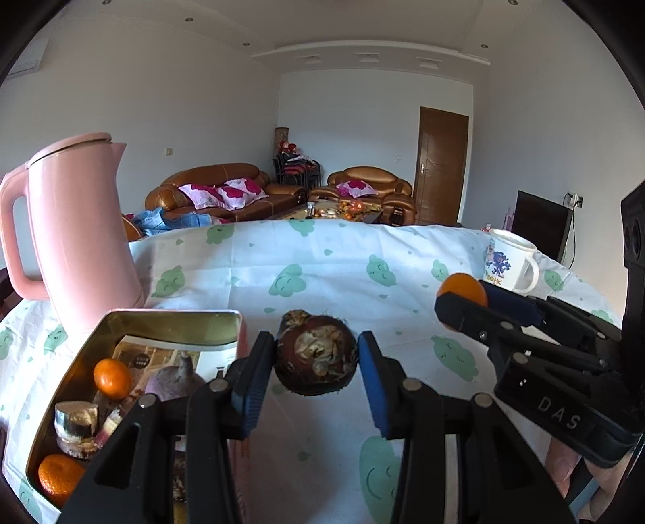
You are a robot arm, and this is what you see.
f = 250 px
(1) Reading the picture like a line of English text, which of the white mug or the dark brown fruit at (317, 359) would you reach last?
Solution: The white mug.
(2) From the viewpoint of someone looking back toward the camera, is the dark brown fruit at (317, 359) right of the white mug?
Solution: Yes.
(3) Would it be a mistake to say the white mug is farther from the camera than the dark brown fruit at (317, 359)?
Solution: No.
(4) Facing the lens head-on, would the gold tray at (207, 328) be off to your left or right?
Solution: Right.
